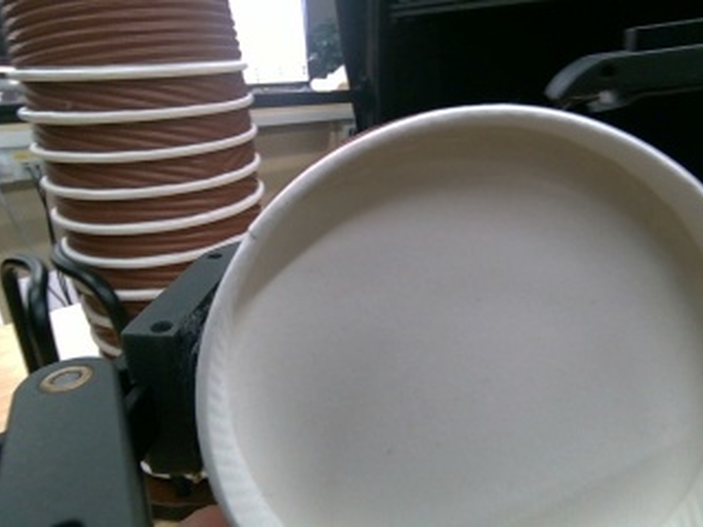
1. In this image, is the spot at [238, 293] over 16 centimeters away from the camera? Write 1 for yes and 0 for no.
0
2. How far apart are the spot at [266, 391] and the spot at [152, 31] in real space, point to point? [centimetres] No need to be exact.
14 centimeters
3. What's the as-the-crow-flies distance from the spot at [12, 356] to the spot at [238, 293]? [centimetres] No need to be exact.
39 centimeters
